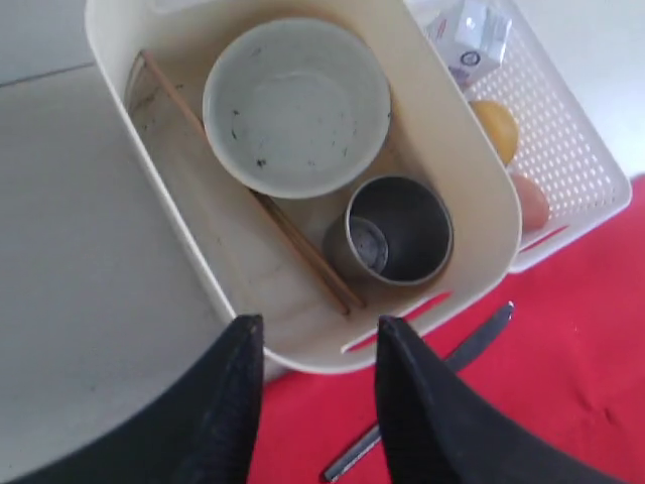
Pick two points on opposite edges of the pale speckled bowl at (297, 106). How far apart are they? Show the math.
True span ≈ 12.8 cm
Opposite edges: (203, 108), (390, 108)
Apparent span = 390 - 203 = 187 px
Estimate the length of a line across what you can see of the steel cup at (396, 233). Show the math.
True span ≈ 7.7 cm
Opposite edges: (361, 280), (429, 189)
Apparent span = √((429 - 361)² + (280 - 189)²) = 114 px
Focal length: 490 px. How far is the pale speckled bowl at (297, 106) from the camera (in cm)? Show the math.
Depth = focal length · true span / apparent span = 490 · 12.8 / 187 = 33.5 cm
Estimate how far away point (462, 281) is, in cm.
29.2
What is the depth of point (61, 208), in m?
0.356
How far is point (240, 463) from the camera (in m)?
0.109
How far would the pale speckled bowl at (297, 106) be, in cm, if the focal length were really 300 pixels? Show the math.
Depth = focal length · true span / apparent span = 300 · 12.8 / 187 = 20.5 cm
